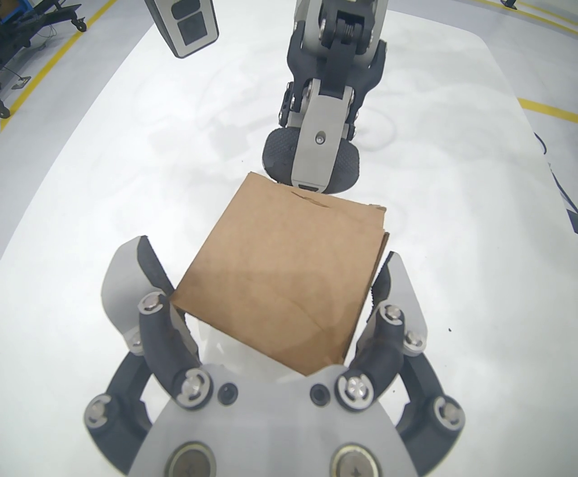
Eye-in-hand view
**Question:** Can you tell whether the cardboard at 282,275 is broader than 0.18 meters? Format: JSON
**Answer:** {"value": false}

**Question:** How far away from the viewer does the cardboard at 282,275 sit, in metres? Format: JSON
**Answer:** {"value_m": 0.096}

